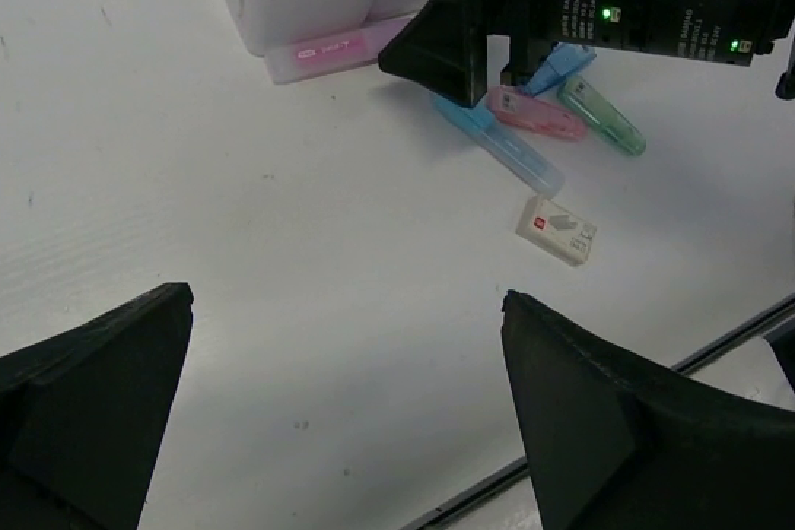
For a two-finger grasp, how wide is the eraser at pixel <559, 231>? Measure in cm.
Approx. 3.3 cm.

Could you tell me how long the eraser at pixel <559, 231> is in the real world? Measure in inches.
Approx. 2.2 in.

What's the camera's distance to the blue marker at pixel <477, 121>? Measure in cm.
Approx. 41.8 cm.

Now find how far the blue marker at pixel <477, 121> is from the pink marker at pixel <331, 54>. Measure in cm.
Approx. 11.5 cm.

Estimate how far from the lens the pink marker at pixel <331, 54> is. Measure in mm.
Approx. 403 mm.

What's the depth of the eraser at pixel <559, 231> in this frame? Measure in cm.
Approx. 41.6 cm.

